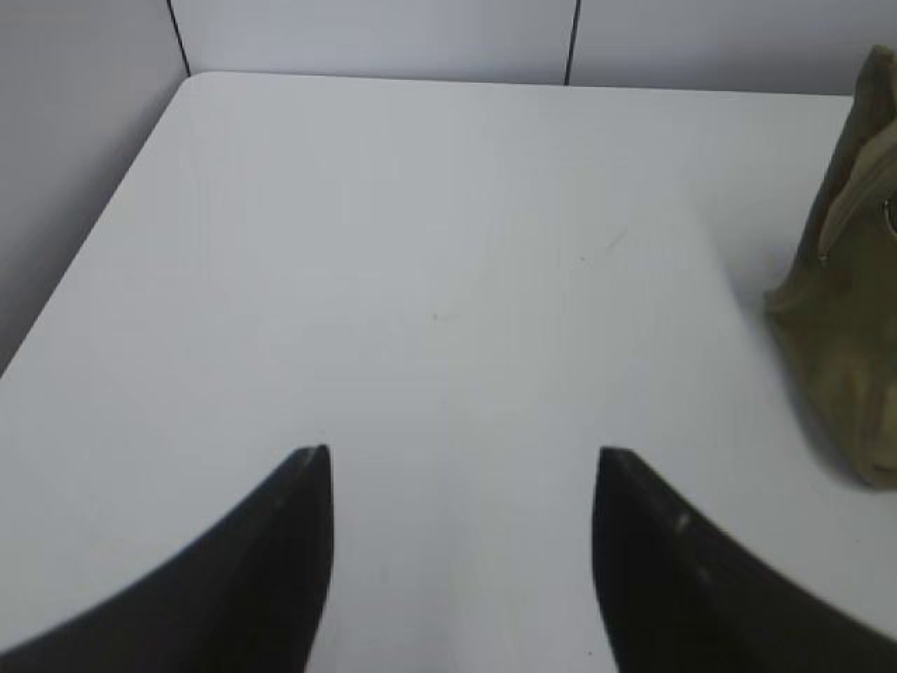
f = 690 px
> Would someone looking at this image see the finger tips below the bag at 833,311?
Yes
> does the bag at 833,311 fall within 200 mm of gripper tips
No
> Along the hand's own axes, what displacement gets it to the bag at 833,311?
Right by 227 mm, down by 74 mm, forward by 294 mm
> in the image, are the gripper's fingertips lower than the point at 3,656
No
